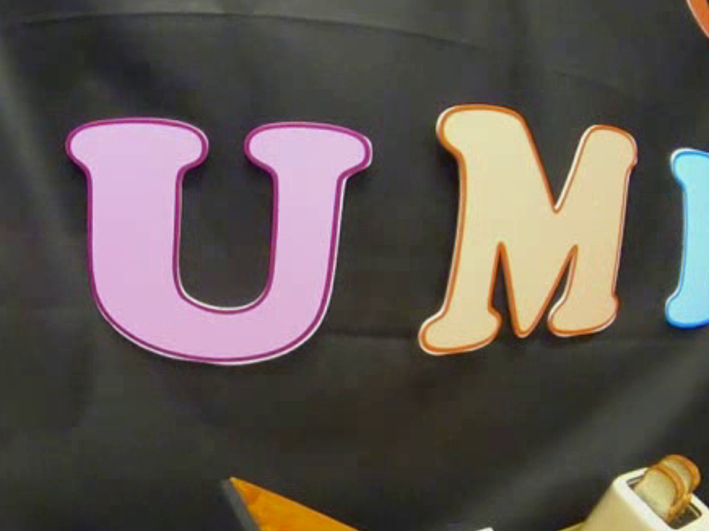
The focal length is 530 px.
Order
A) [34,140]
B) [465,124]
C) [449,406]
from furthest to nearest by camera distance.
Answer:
1. [449,406]
2. [465,124]
3. [34,140]

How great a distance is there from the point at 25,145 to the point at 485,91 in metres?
0.509

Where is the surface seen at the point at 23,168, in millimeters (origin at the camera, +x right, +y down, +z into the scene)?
(-327, -118, 439)

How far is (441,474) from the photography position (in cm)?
64.3

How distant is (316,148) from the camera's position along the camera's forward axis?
511mm

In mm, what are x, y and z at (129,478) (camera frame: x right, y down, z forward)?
(-236, 285, 514)

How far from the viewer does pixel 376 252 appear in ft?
1.803

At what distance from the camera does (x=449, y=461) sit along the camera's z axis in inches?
25.23

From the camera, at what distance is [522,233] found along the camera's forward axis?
22.99 inches

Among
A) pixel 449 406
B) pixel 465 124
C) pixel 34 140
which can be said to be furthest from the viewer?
pixel 449 406

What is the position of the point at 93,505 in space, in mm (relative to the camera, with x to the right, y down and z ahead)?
(-276, 333, 500)

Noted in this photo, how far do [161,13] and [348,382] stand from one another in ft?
1.615

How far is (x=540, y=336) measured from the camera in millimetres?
633

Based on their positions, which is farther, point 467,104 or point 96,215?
point 467,104

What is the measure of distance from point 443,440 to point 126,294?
440 mm

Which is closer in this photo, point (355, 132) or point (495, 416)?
point (355, 132)

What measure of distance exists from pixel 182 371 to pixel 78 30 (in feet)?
1.435

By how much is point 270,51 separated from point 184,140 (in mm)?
141

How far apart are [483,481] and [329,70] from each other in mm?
613

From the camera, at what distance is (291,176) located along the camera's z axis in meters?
0.512

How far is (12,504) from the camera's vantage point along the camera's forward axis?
17.78 inches

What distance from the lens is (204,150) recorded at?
493mm
